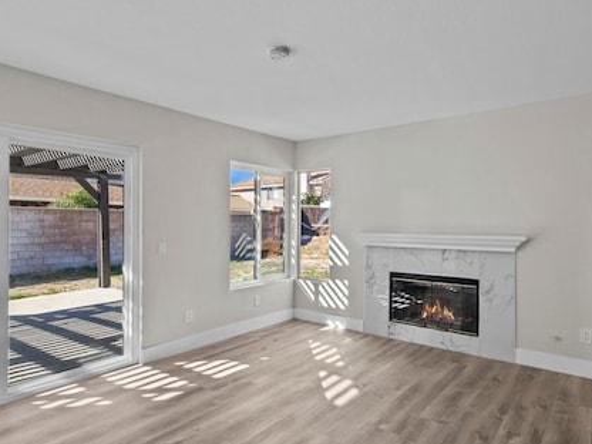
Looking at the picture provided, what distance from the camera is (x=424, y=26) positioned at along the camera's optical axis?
7.65 feet

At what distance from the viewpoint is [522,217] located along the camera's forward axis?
3902mm

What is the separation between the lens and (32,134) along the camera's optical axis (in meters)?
3.15

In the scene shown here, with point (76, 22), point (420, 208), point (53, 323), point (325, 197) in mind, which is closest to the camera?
point (76, 22)

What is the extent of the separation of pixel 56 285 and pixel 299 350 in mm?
2369

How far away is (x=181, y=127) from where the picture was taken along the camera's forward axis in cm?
416

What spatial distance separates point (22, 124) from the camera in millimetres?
3046

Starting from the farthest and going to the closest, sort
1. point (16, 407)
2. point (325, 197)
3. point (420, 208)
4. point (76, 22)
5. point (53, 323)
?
point (325, 197) > point (420, 208) > point (53, 323) > point (16, 407) > point (76, 22)

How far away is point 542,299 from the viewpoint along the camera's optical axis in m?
3.78

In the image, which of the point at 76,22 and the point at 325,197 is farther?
the point at 325,197

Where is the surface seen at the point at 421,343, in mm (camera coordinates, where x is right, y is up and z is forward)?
(1398, -1349, 4477)

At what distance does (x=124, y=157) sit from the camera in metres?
3.77

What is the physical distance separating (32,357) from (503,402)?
3.76 m

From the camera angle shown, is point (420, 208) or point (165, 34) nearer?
point (165, 34)

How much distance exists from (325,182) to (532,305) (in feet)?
9.17

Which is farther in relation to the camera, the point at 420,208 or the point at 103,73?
the point at 420,208

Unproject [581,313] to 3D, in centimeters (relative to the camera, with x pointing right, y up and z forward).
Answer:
(252, -81, 357)

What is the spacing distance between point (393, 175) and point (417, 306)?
1548mm

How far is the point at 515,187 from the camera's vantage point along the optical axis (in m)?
3.94

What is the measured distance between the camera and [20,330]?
3238 millimetres

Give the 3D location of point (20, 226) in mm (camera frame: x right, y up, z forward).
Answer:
(-2157, -39, 3145)

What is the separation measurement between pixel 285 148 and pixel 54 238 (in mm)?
3061

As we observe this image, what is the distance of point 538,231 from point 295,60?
9.13 ft
